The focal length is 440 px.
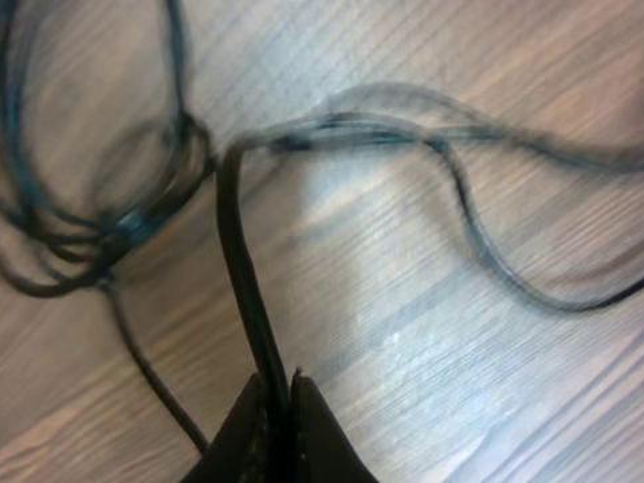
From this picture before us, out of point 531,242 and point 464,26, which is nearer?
point 464,26

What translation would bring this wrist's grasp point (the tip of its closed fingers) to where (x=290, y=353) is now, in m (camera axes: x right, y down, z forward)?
(-0.009, 0.026, 0.139)

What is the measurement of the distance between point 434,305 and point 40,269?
0.21 metres

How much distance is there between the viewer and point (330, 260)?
0.744 feet

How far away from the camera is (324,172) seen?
0.717ft

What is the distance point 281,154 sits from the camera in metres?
0.21

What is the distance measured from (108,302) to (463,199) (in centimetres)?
19.1

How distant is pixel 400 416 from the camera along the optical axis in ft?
0.81

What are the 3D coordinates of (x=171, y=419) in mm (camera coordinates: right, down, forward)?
(-83, 98, 234)

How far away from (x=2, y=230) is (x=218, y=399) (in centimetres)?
14.2

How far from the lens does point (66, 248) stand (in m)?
0.21

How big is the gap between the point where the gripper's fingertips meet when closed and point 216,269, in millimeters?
137

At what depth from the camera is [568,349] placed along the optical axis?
0.815ft

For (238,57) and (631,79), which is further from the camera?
(631,79)

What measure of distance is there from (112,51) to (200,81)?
0.143 feet

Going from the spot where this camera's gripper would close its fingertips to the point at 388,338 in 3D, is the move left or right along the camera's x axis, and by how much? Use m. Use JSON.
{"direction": "right", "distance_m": 0.044}

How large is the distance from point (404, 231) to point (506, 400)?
11.4cm

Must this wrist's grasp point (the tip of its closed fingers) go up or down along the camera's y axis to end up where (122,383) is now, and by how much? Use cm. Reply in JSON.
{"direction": "down", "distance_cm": 4.3}

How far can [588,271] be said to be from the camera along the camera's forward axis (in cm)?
24.1

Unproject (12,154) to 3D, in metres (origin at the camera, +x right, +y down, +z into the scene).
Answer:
(-0.152, -0.043, 0.202)

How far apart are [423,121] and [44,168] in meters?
0.19

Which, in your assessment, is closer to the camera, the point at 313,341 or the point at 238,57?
the point at 238,57

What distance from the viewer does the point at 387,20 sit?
0.21m

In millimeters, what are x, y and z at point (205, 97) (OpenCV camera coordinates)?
(-56, -70, 207)

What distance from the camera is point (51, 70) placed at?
198 millimetres
